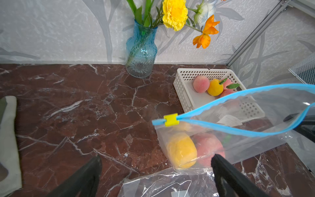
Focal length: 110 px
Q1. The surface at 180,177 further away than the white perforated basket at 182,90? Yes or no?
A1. No.

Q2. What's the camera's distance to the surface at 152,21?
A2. 35.9 cm.

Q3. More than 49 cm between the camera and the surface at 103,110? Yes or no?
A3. No.

